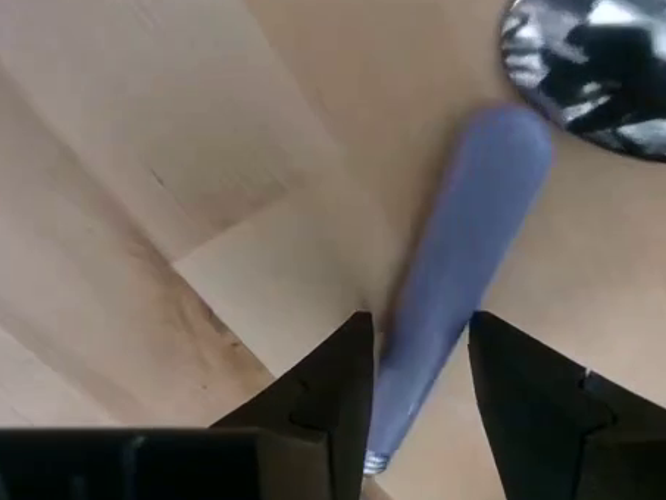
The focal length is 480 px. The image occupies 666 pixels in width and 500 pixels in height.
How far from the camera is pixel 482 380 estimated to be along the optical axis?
0.095m

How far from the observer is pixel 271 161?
0.307 ft

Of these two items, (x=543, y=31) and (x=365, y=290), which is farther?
(x=365, y=290)

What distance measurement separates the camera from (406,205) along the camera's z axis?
0.095 metres

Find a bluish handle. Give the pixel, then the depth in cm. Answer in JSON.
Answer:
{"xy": [453, 274], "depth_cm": 9.7}

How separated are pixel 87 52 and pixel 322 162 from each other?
1.77 inches

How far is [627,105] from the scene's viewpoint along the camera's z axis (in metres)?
0.077

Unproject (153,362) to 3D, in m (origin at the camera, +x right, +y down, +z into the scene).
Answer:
(-0.043, 0.027, 0.120)

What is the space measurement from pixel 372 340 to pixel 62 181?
0.228ft

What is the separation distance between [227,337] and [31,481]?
0.077 metres

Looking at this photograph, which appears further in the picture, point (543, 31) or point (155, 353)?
point (155, 353)

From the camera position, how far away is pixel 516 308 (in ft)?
0.343

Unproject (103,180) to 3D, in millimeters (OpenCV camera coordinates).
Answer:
(-45, -14, 99)

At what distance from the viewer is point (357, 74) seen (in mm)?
85

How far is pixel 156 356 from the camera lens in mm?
120

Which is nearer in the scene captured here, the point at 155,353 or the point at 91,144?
the point at 91,144

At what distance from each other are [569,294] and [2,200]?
0.121 metres

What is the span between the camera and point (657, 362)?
108 millimetres
